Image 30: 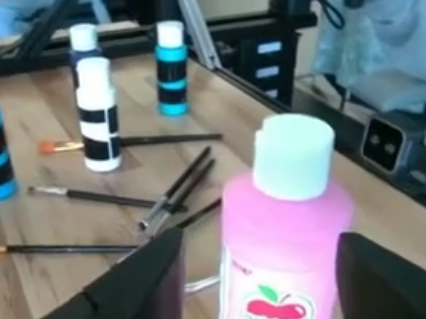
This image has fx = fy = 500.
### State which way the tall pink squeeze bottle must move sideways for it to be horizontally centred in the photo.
Left

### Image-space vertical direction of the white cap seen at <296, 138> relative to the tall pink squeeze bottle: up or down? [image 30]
Up

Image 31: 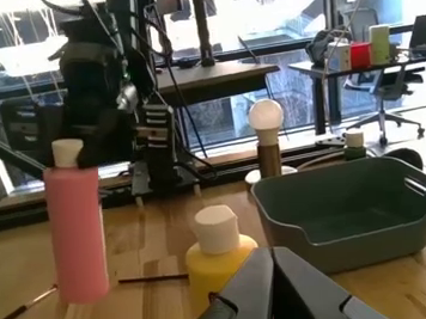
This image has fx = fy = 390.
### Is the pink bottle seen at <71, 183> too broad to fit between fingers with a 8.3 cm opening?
Nope

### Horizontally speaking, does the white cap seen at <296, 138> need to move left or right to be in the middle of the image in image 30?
Left

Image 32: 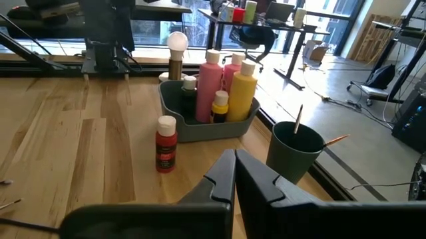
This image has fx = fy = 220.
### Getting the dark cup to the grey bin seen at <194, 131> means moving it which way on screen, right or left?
Left

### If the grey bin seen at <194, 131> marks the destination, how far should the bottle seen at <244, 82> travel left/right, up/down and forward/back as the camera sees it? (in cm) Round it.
Left: 10 cm, down: 10 cm, forward: 1 cm

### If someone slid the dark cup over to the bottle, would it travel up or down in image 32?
Up

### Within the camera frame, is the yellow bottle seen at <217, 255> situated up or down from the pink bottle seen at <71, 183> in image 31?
Down

